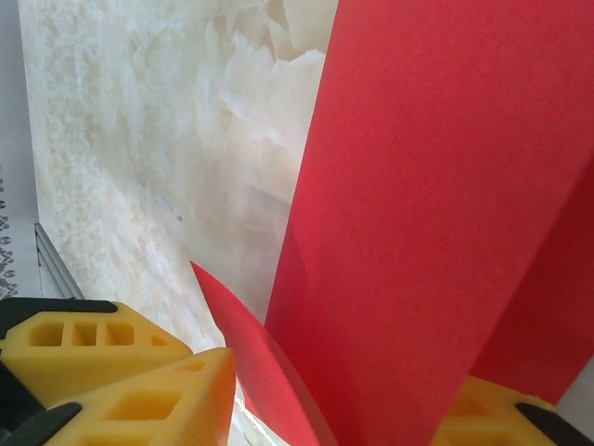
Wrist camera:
- Need the farther of point (115, 246) and point (204, 251) from the camera.
- In this photo, of point (115, 246) and point (204, 251), the more distant one is point (115, 246).
- Say the depth of point (119, 330). Report lengths in cm.
- The depth of point (119, 330) is 14.0 centimetres.
- Looking at this photo, what's the depth of point (205, 17), in cm?
- Point (205, 17) appears at a camera distance of 16.0 centimetres.
- closest to cam between point (277, 40) and point (145, 395)?
- Of point (277, 40) and point (145, 395), the lower depth value goes to point (145, 395).
